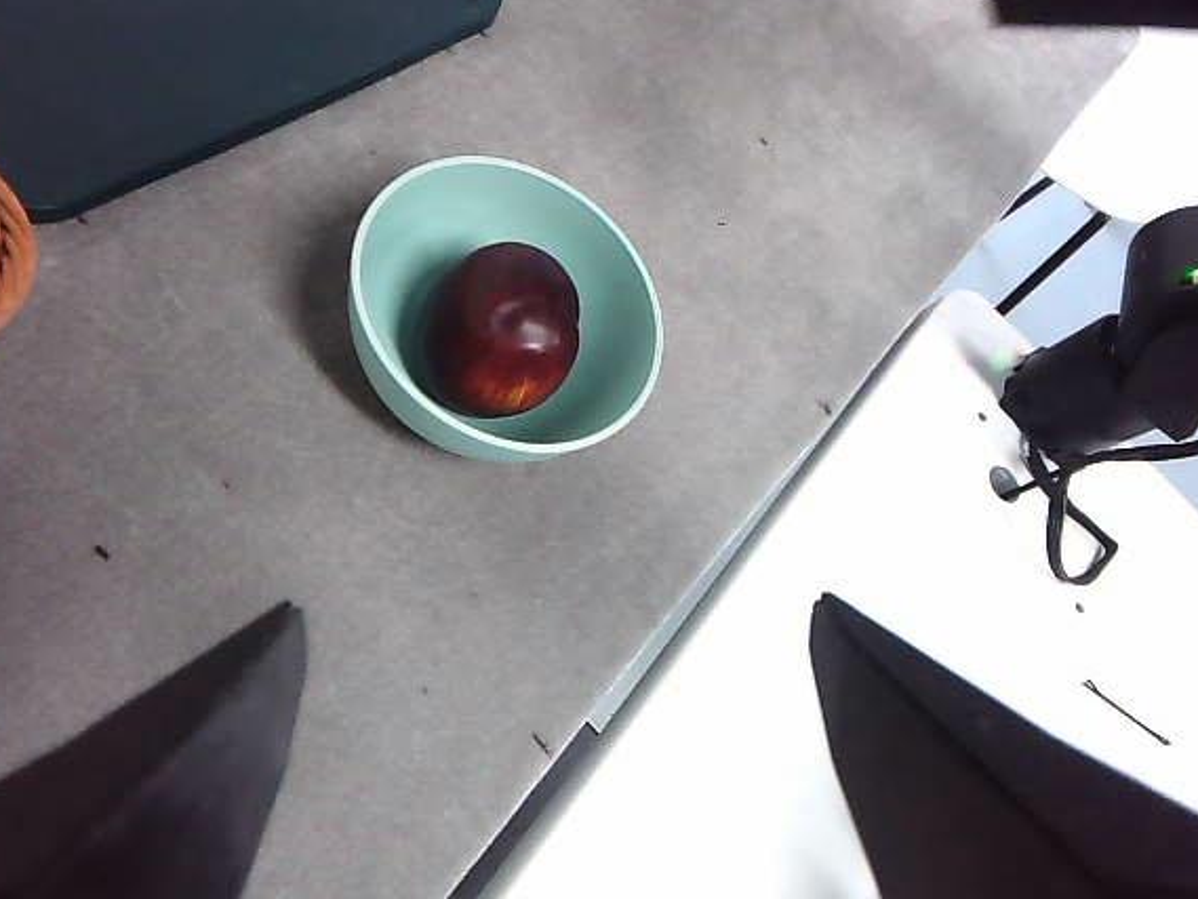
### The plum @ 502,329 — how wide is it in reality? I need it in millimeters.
51 mm

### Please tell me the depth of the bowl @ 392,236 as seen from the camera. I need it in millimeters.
361 mm

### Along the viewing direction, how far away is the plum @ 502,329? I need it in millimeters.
339 mm

